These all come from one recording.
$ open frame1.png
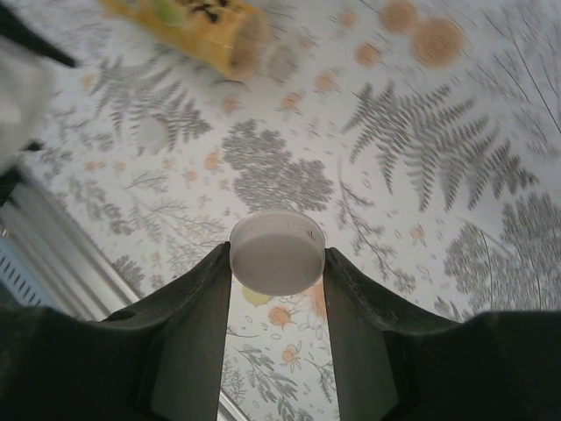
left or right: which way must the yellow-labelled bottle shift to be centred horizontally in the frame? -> right
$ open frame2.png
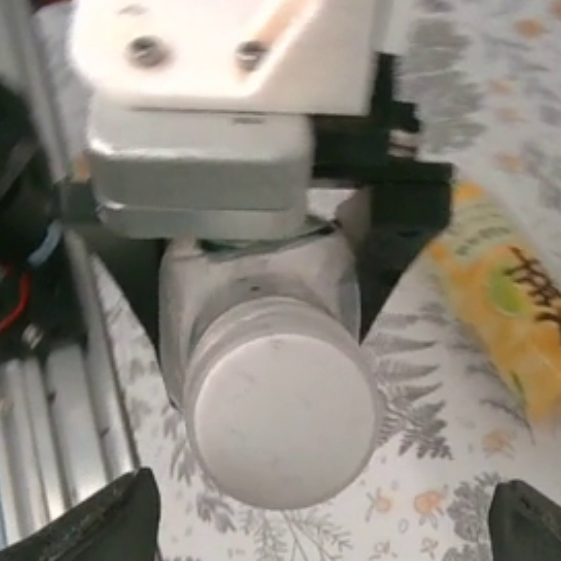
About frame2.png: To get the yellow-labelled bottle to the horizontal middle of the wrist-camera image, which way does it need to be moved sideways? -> left
